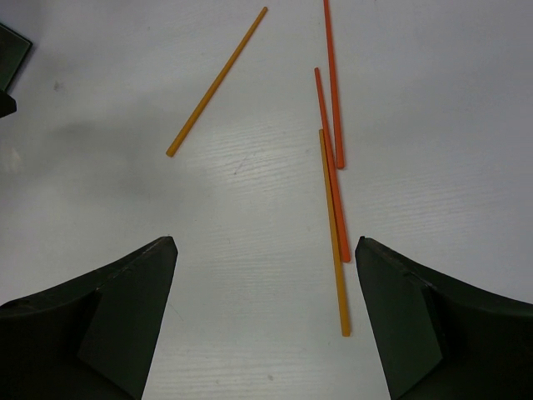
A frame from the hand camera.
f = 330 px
The orange chopstick at (339, 149) is located 18.0 centimetres from the end effector's fingertips.
The distance from the fingertips to the yellow-orange chopstick at (181, 135) is 23.6 centimetres.
